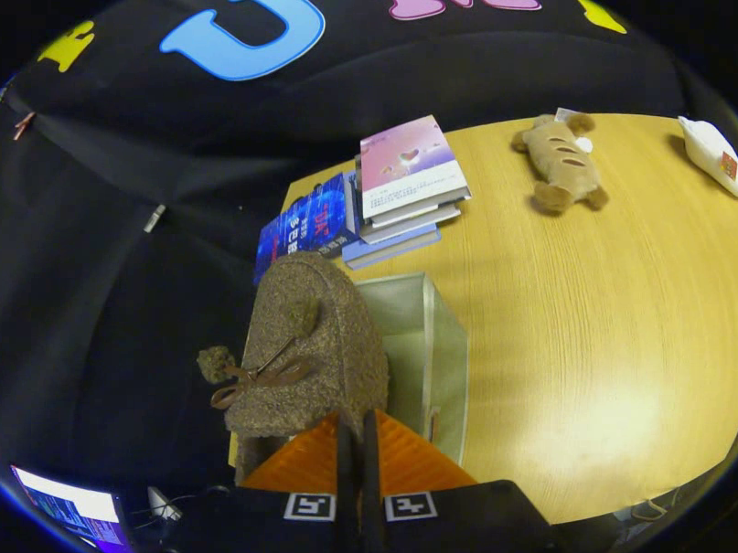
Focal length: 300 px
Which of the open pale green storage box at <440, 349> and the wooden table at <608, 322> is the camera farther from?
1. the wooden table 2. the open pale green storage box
1
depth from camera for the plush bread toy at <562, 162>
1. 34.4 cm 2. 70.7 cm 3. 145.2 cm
1
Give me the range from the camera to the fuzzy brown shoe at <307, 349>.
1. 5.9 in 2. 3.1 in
1
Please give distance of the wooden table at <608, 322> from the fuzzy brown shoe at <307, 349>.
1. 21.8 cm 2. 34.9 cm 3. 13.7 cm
2
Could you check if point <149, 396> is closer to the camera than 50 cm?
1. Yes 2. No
2
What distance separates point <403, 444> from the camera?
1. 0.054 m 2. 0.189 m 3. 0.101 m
3
